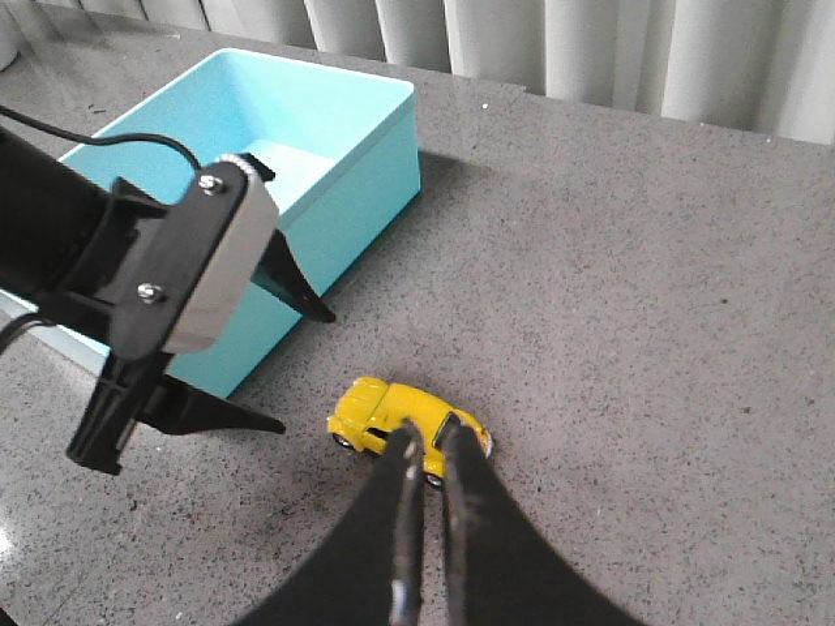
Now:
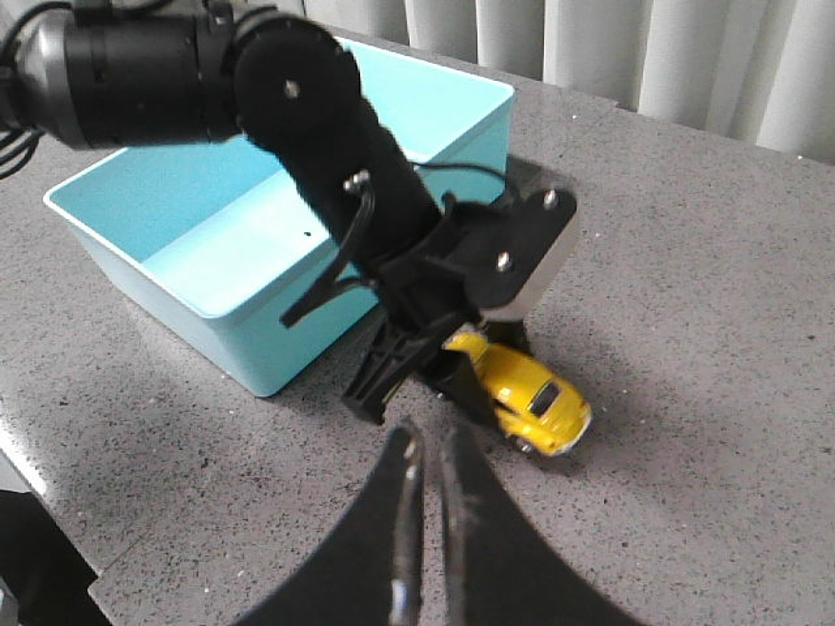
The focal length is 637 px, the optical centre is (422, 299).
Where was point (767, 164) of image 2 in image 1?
[672, 135]
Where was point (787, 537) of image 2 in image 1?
[715, 502]
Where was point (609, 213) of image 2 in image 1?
[525, 199]
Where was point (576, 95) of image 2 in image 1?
[484, 85]
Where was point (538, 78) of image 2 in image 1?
[447, 71]
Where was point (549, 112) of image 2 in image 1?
[460, 104]
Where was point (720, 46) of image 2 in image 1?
[615, 22]
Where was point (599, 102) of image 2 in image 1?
[508, 89]
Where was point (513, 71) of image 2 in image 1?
[422, 65]
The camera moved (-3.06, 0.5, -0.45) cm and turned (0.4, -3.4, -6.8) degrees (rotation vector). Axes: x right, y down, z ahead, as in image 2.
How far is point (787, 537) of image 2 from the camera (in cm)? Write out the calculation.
In image 1: (715, 502)
Lens distortion: small
Without the rotation = (715, 502) rotated by (-0.4, 3.4, 6.8) degrees = (735, 549)
Parallax in x = 735 - 787 = -52 px
Pixels from centre = 735 - 422 = 313 px
Depth = (focal length · move right - pixels from centre · move ahead) / parallax = (637 · (-3.06) - 313 · (-0.45)) / (-52) = (-1949.22 - (-140.85)) / (-52) = -1808.37 / (-52) = 34.8 cm
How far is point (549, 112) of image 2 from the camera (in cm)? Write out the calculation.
In image 1: (460, 104)
Lens distortion: small
Without the rotation = (460, 104) rotated by (-0.4, 3.4, 6.8) degrees = (521, 116)
Parallax in x = 521 - 549 = -28 px
Pixels from centre = 521 - 422 = 99 px
Depth = (focal length · move right - pixels from centre · move ahead) / parallax = (637 · (-3.06) - 99 · (-0.45)) / (-28) = (-1949.22 - (-44.55)) / (-28) = -1904.67 / (-28) = 68.0 cm
